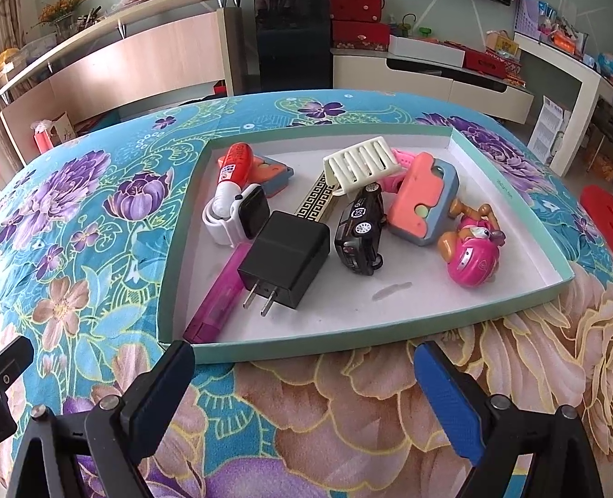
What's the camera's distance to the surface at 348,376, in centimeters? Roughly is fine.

The depth is 14 cm.

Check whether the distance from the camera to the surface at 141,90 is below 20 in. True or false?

false

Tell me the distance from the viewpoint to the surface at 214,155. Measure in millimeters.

Its depth is about 287 mm.

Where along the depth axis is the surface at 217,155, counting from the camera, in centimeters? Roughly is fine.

Close to 29 cm.

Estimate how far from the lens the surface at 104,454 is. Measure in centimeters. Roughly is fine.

It's roughly 4 cm from the lens.

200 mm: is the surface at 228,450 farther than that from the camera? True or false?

false

